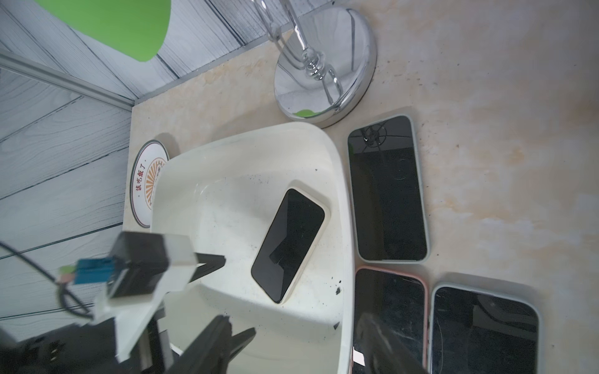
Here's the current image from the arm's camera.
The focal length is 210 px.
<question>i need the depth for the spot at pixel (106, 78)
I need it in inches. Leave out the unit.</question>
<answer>21.3</answer>
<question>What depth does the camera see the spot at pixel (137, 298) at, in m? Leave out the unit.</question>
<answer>0.144</answer>
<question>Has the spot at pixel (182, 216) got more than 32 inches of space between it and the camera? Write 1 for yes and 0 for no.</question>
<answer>0</answer>
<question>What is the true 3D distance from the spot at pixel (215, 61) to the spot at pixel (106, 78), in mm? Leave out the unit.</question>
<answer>346</answer>
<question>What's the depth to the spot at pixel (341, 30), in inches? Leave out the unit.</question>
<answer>10.3</answer>
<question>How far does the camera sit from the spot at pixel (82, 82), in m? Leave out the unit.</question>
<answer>0.554</answer>
